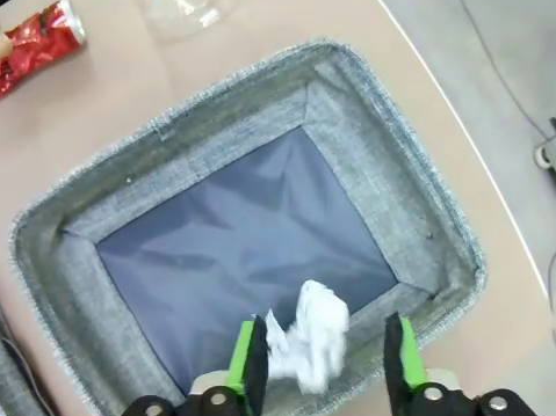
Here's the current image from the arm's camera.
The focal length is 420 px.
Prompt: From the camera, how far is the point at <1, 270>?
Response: 12.7 inches.

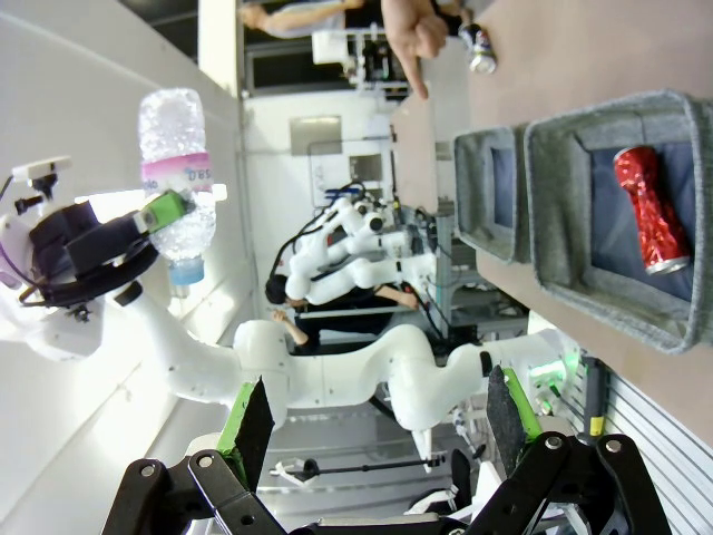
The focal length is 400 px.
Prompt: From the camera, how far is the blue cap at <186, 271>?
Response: 13.3 inches.

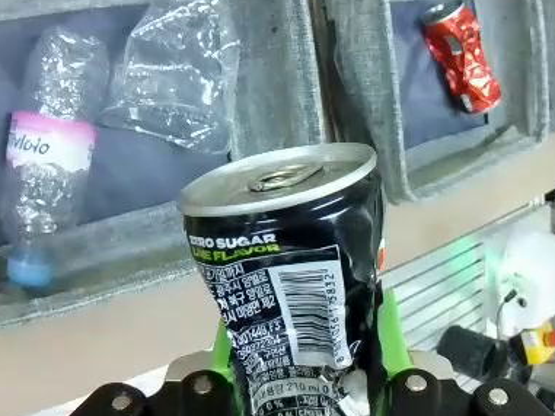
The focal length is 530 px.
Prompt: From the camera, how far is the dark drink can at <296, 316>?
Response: 4.6 inches.

